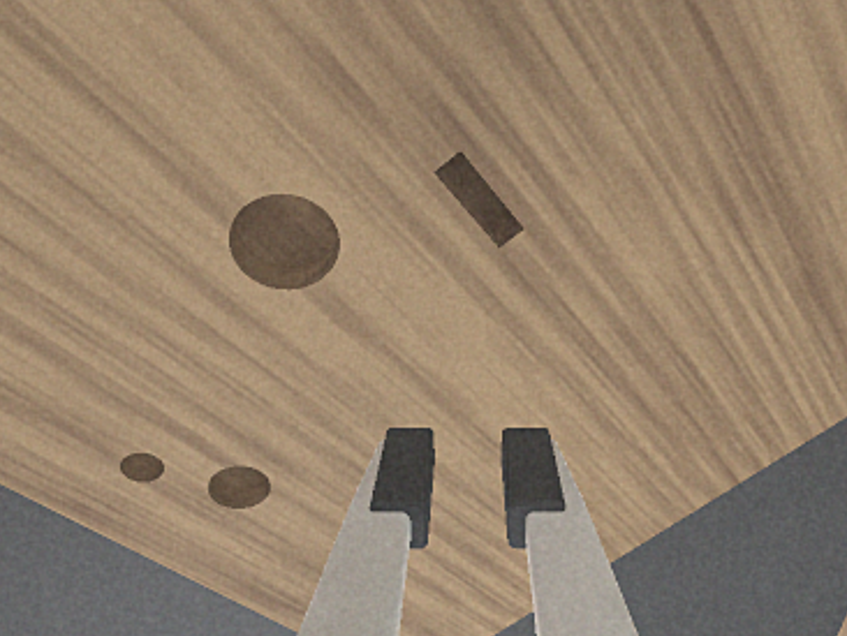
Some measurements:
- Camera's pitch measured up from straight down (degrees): 34°
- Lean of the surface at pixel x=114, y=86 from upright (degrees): 90°
